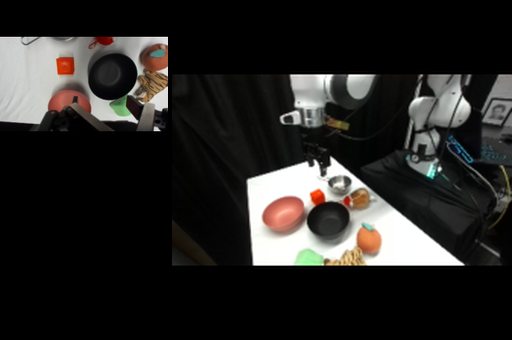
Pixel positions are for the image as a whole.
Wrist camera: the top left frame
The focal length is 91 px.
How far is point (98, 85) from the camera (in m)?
0.388
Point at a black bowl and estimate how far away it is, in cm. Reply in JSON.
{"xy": [112, 76], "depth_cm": 38.5}
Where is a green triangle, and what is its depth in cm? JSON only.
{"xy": [120, 106], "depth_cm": 39.1}
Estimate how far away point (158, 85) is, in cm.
33.4
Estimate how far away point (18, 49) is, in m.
0.341
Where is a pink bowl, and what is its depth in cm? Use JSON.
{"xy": [69, 100], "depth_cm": 42.2}
